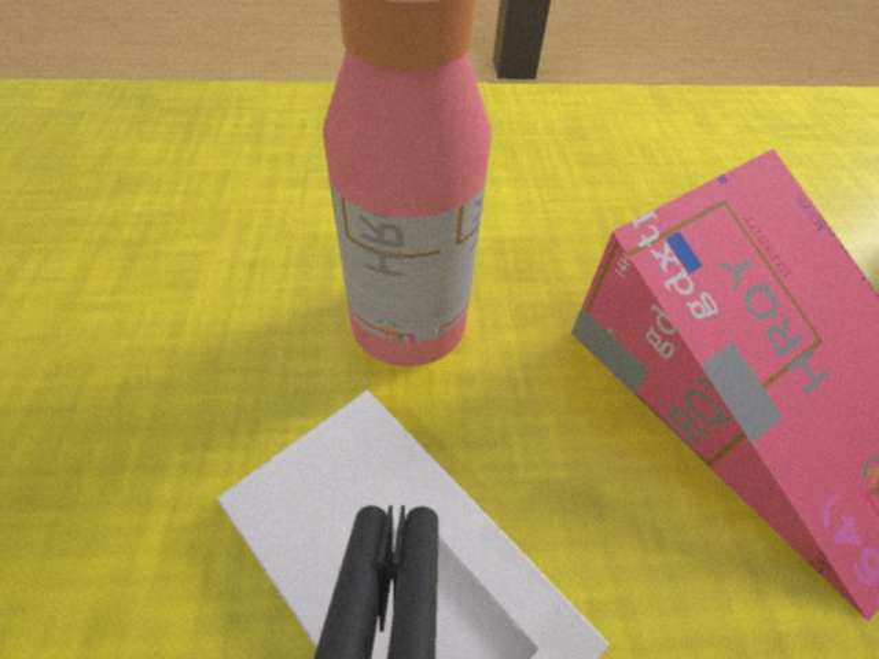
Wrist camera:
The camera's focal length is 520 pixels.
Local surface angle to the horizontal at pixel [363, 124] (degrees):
68°
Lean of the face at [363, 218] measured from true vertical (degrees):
0°
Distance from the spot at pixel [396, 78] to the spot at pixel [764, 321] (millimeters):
136 millimetres
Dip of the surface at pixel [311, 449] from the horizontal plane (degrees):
0°
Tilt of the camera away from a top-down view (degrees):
38°
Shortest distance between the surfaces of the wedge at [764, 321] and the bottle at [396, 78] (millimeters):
41 millimetres
